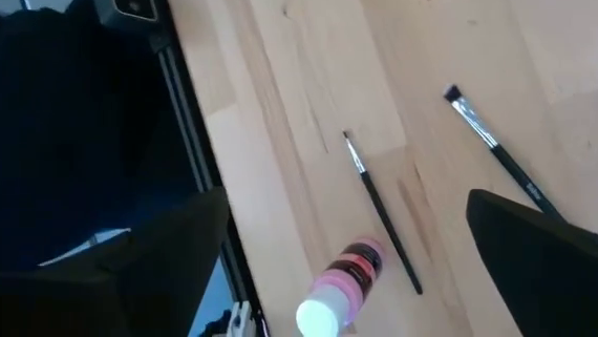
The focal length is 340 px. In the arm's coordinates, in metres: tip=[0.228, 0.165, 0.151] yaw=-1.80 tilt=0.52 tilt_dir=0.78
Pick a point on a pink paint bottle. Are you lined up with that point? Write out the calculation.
Pink paint bottle: pixel (328, 309)
Spot straight below the gripper: (429, 152)
Gap right in the image ≈ -0.037 m
Gap up in the image ≈ -0.082 m
Image right, in the arm's axes = (cos(yaw), sin(yaw)) = (cos(-1.80), sin(-1.80)) = (-0.227, -0.974)
Image up, in the arm's axes = (-sin(yaw), cos(yaw)) = (0.974, -0.227)
Move = gap right · image right + gap up · image up = -0.037 · (-0.227, -0.974) + (-0.082) · (0.974, -0.227) = (-0.071, 0.055) m
Target = tip + move = (0.228, 0.165) + (-0.071, 0.055) = (0.157, 0.220) m
Distance to move = √((-0.071)² + 0.055²) = 0.090 m
Lined up (within 0.02 m)? 0.090 ≥ 0.02, so no
